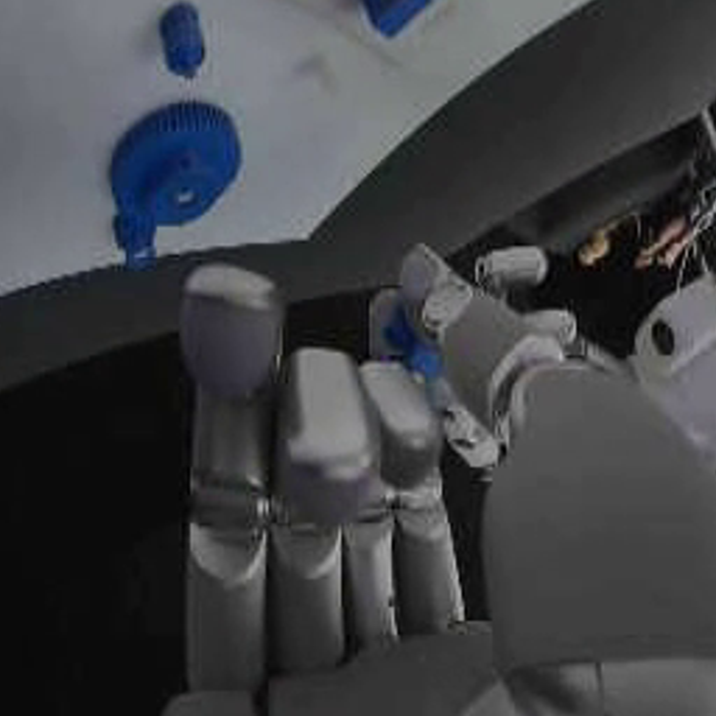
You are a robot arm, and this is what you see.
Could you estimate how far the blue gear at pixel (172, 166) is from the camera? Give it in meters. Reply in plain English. Along the camera's viewing axis, the blue gear at pixel (172, 166) is 0.153 m out.
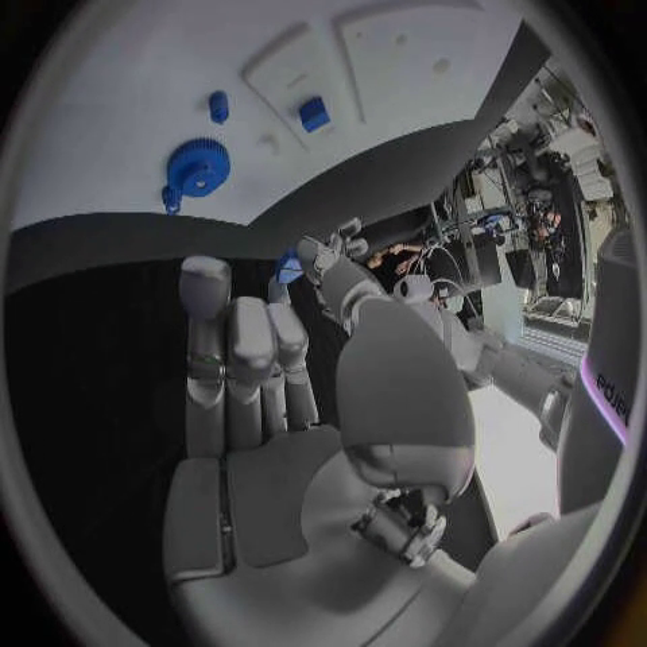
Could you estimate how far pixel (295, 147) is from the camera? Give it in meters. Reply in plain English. Along the camera's viewing axis, pixel (295, 147) is 0.164 m out.
